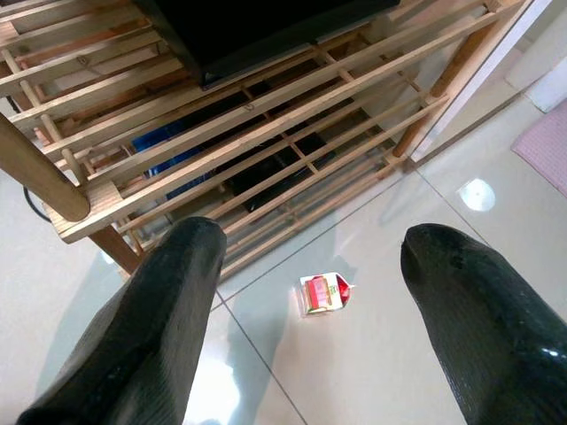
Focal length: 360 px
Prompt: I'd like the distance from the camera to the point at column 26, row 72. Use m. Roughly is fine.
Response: Around 0.33 m.

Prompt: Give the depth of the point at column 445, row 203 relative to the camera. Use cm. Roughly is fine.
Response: It's 87 cm away.

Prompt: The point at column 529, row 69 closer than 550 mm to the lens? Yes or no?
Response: no

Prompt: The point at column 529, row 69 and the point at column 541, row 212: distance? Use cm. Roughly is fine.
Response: Estimated: 42 cm.

